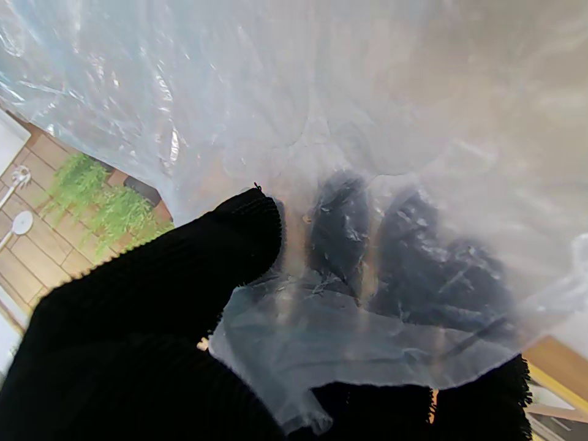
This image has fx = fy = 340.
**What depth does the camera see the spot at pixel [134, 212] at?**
It's roughly 40.6 cm from the lens.

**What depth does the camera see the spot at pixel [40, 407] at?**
It's roughly 4.4 cm from the lens.

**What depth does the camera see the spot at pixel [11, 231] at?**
It's roughly 42.9 cm from the lens.

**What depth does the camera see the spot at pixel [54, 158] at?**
It's roughly 44.8 cm from the lens.

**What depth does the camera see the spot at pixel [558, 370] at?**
It's roughly 30.1 cm from the lens.

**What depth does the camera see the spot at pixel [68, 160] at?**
It's roughly 44.3 cm from the lens.

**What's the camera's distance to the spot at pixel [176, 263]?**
I'd estimate 7.1 cm.

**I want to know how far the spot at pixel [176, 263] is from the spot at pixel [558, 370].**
Looks like 38.1 cm.

